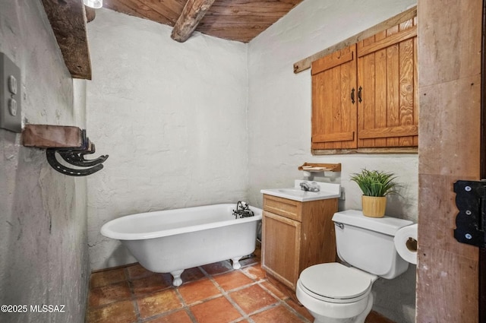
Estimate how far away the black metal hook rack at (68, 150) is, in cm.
64.6
